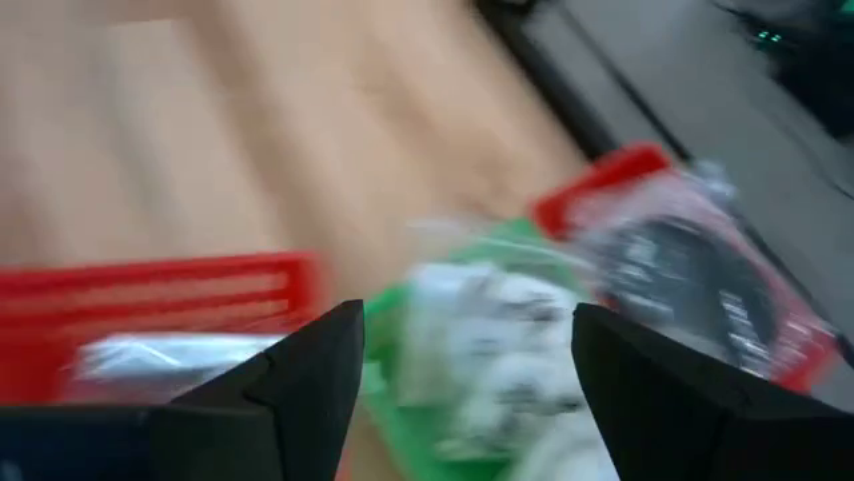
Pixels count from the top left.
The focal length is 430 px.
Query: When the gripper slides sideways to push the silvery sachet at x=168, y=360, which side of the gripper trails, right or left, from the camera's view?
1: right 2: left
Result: 1
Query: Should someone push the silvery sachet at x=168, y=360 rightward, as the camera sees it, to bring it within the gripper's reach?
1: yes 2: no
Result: 1
